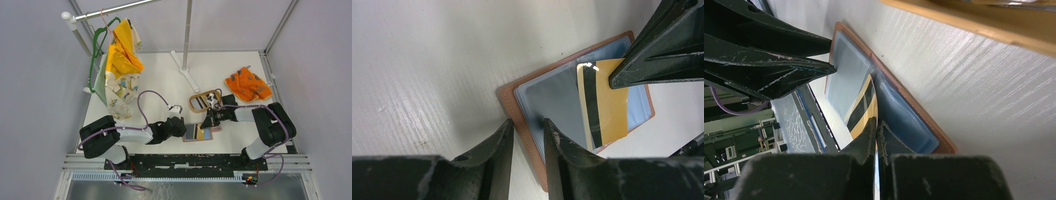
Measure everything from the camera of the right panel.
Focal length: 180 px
I want to know how far the yellow card at pixel 862,110 is from the camera. Say it as you would aloud.

seventeen centimetres

Estimate how far from the lens the holder at pixel 905,118 is. Say it as you would aloud.

thirteen centimetres

farther from camera: the point at 841,125 or the point at 775,31?

the point at 841,125

depth from camera for the point at 908,32
Say it as you would aloud.

twelve centimetres

Which is closer: the point at 919,125, the point at 849,108?

the point at 919,125

Estimate the camera's range to the point at 838,54. Say it as you would aloud.

eighteen centimetres

